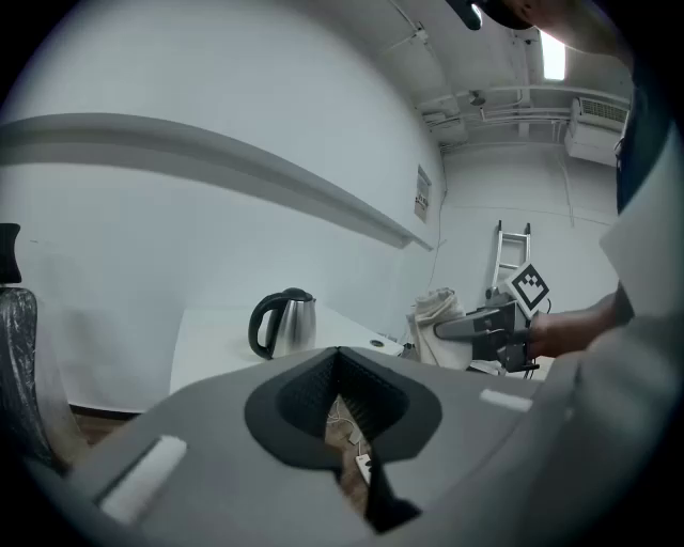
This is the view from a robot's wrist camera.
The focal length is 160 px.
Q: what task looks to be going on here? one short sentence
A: Someone seems to be using a hand-held gripper to hold a light-coloured cloth near a table.
Q: Length of the straight line joining the point at (206, 228) and the point at (416, 237) (m)?
A: About 1.677 meters.
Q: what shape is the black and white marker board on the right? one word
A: Square
Q: Can you measure the point at (246, 180) to the kettle at pixel (282, 322) (m)?
A: About 0.660 meters.
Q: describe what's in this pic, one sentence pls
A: A fisheye gripper-camera view of a white-walled room with a steel and black kettle on a white table, a person's arm and a second gripper holding a pale cloth at right, and a ladder against the back wall.
